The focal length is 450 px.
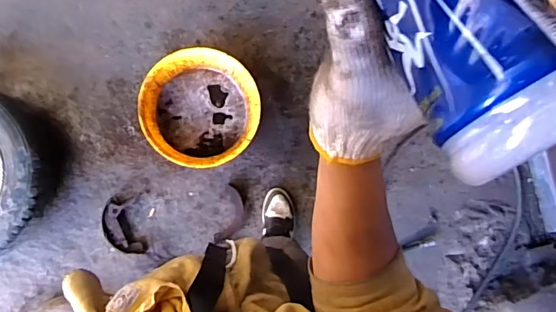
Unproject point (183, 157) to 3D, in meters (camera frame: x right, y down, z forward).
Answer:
(-0.285, 0.006, 1.377)

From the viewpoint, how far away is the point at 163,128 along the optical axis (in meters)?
1.45

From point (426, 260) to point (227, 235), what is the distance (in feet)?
2.20

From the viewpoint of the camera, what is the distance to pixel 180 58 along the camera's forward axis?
1.40 m

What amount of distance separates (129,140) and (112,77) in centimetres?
21.1

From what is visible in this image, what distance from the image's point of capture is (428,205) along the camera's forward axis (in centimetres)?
154.1

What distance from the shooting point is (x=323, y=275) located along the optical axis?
0.39 meters

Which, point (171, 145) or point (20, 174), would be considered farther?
point (171, 145)

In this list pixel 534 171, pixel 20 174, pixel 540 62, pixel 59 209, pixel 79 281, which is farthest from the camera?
pixel 534 171

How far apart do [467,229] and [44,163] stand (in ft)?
4.56

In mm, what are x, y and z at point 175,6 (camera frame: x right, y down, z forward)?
(-338, -491, 1489)

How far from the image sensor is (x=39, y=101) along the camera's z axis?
1.44 metres

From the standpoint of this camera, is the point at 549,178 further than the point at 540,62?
Yes

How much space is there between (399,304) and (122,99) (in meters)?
1.26

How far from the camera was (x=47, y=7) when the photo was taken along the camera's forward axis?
1.46 meters

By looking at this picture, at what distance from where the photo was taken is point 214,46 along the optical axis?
1.50 metres

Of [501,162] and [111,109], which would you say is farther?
[111,109]

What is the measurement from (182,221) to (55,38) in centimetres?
71.8

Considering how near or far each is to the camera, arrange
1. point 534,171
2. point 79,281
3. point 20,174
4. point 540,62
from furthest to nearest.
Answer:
1. point 534,171
2. point 20,174
3. point 79,281
4. point 540,62

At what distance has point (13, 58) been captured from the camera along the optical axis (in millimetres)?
1444

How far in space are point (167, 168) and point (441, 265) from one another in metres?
0.96

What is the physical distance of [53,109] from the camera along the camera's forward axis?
143.3 cm

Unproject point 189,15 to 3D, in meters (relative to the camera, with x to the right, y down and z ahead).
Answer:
(-0.288, -0.458, 1.484)
